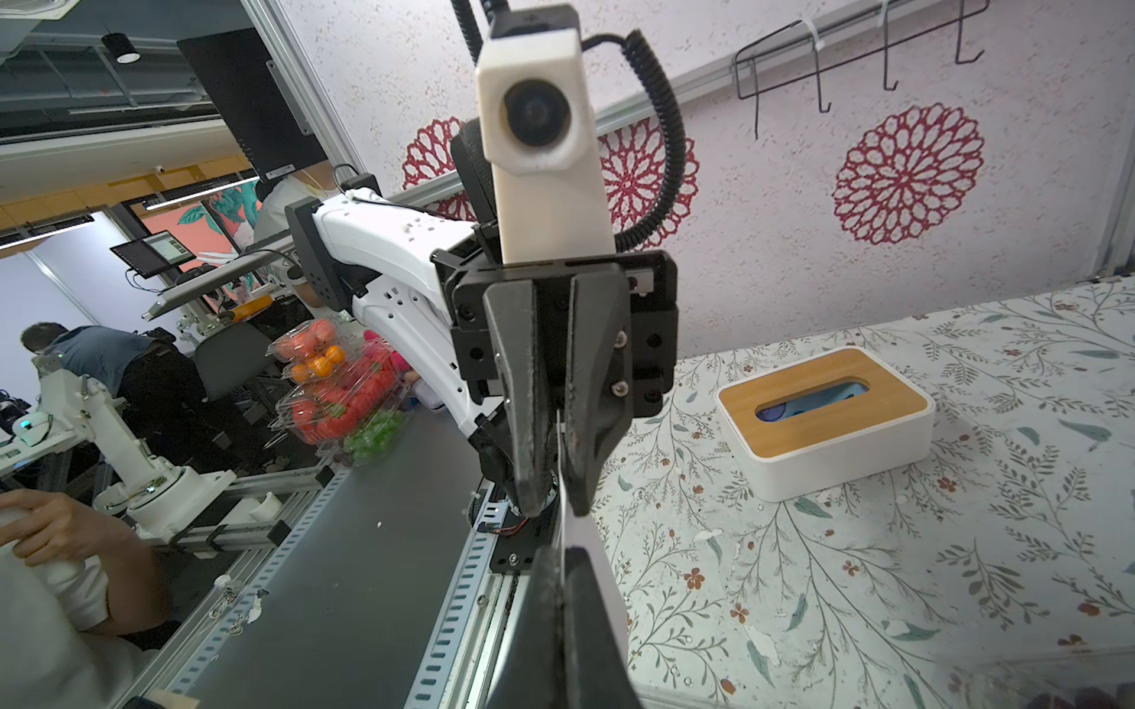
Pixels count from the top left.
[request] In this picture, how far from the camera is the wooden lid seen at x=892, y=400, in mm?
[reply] 399 mm
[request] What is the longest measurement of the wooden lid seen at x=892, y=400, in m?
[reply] 0.170 m
